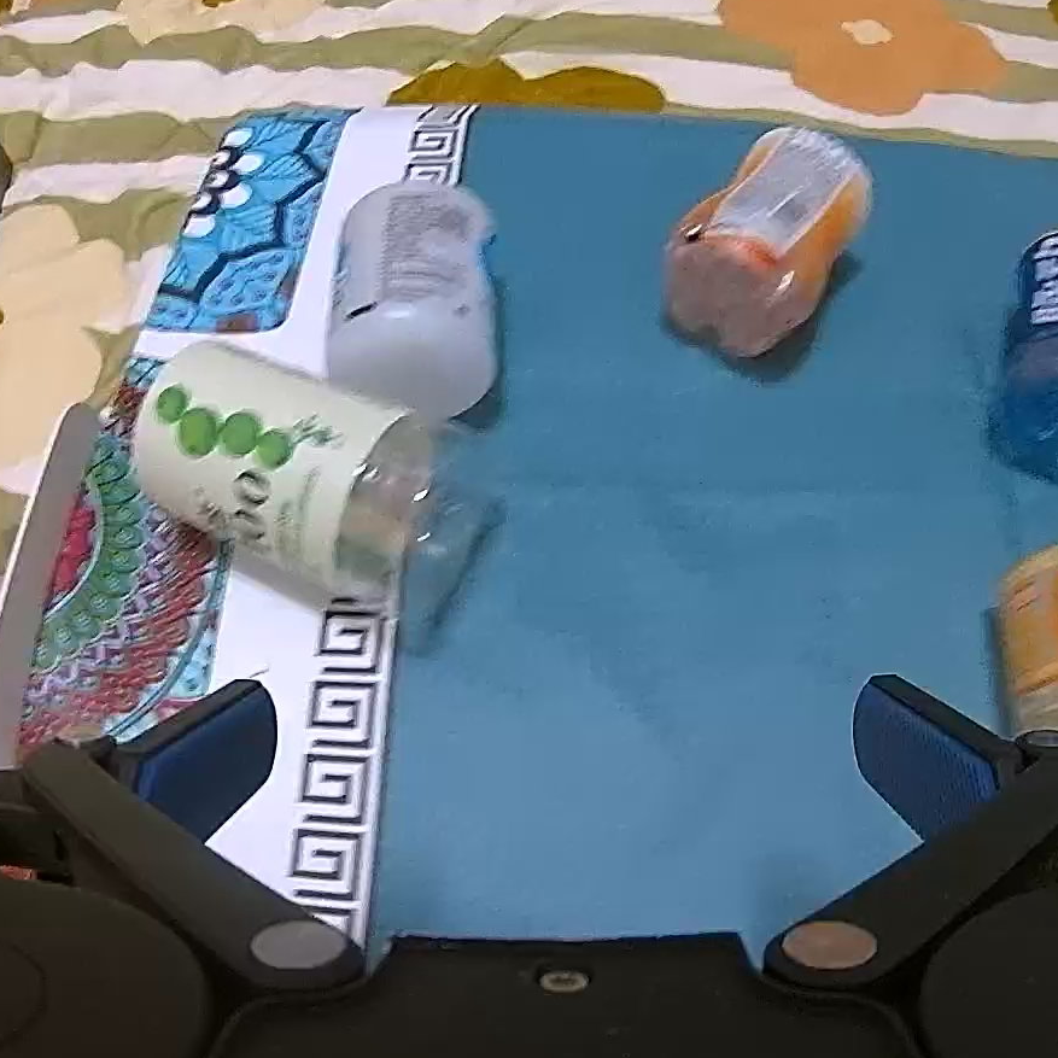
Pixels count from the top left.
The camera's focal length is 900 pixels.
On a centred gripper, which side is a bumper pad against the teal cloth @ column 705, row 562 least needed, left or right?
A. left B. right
A
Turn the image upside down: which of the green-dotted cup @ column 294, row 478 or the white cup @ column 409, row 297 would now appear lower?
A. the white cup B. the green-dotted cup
A
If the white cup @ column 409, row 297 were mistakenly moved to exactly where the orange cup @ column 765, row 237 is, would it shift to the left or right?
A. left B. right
B
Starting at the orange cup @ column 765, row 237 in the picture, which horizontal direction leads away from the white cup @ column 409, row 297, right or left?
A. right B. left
A
